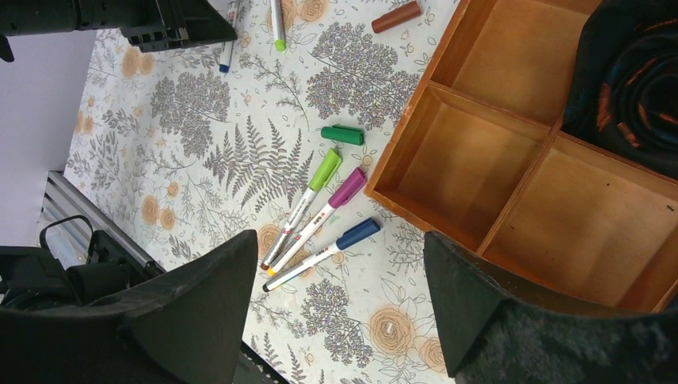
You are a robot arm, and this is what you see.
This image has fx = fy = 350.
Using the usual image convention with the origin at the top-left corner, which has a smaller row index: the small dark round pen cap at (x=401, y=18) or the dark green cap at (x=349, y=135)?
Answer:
the small dark round pen cap
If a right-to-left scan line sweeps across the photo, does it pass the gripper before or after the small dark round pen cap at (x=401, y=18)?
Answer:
after
